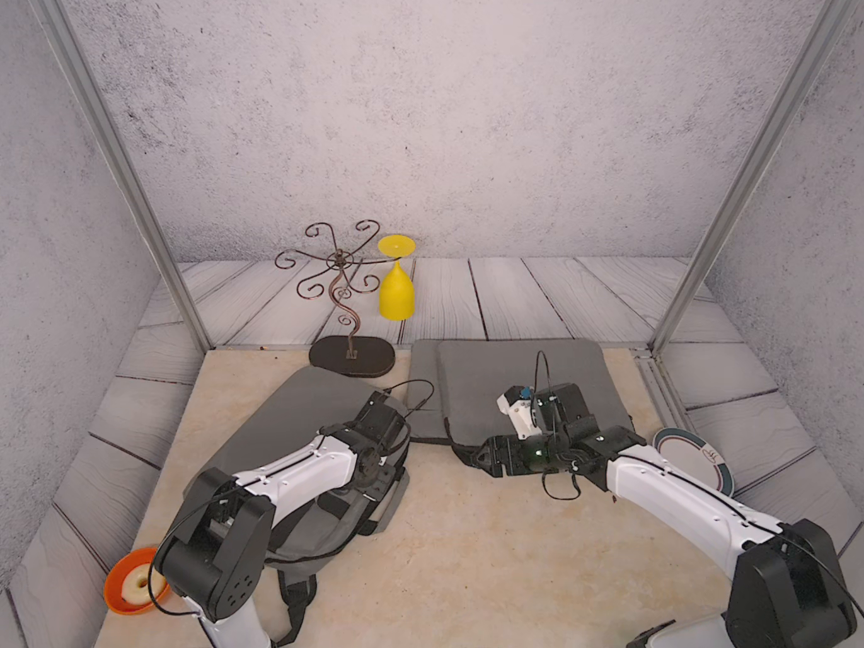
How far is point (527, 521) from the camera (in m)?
0.932
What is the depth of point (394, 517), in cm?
93.4
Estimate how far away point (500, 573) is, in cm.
87.4
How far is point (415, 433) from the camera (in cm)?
103.4
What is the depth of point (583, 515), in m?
0.937
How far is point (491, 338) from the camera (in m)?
1.261
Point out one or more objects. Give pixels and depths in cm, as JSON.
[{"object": "copper wire stand dark base", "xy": [350, 355], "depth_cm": 119.1}]
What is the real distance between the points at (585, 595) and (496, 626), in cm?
16.9
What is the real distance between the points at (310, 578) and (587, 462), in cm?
53.1
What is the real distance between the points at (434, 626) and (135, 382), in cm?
73.4
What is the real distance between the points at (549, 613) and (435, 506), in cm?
27.3
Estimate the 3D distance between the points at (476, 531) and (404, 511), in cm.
14.2
